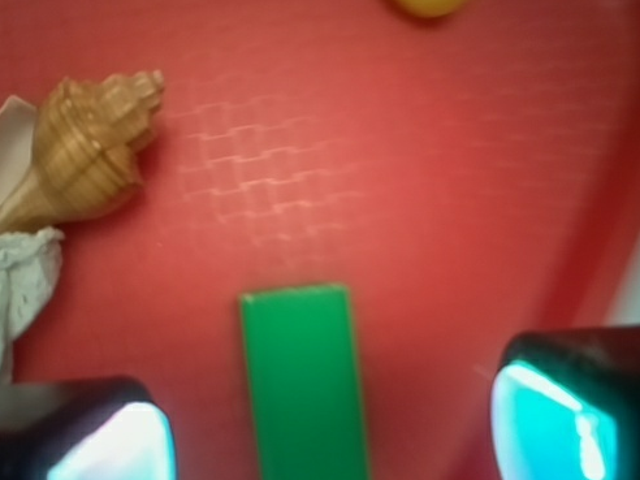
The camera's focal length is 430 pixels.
For my depth test, please say which of pixel (x=617, y=195) and pixel (x=11, y=52) is the farther object. Answer in a sentence. Of pixel (x=617, y=195) and pixel (x=11, y=52), the more distant from the viewpoint is pixel (x=617, y=195).
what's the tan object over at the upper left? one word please seashell
Camera-to-pixel (x=550, y=290) range in metres? Answer in a sentence. Pixel (x=550, y=290) lies at roughly 0.133 m from the camera.
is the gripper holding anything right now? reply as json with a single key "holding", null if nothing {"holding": null}
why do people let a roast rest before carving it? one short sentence resting helps the meat hold on to its juices when it's cut.
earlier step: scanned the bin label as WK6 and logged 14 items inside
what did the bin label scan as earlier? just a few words it scanned as WK6
What depth would a depth sensor at the camera report for pixel (x=449, y=333) in metres? Answer in a sentence. The range from the camera to pixel (x=449, y=333) is 0.126 m.
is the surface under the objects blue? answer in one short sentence no, the surface is red.
Find the depth of the seashell at (x=91, y=147). Report lengths in metres. Answer in a sentence. From the lens, the seashell at (x=91, y=147) is about 0.084 m away.
